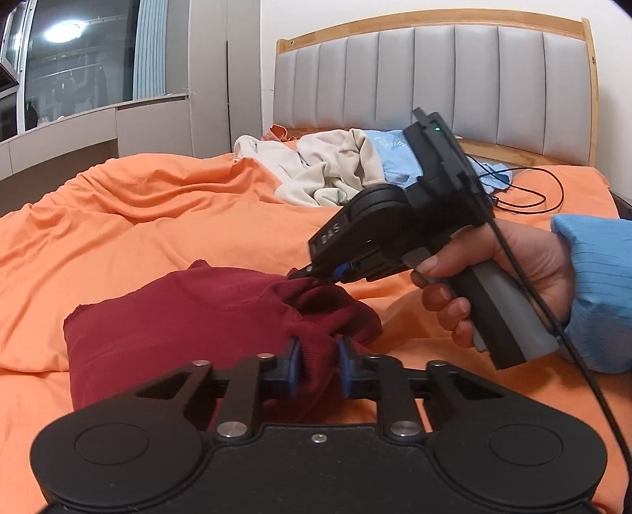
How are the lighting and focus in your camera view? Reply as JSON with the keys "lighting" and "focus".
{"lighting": "bright enough to see clearly", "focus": "mostly sharp"}

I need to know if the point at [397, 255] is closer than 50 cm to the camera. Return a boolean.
True

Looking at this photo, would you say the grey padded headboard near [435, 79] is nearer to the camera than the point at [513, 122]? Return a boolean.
False

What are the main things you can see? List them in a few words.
Bed, headboard, pieces of fabric, window, cables, a hand, grippers

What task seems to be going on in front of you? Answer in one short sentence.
Dark red fabric on a bed is being handled with grippers, perhaps to fold or tidy it.

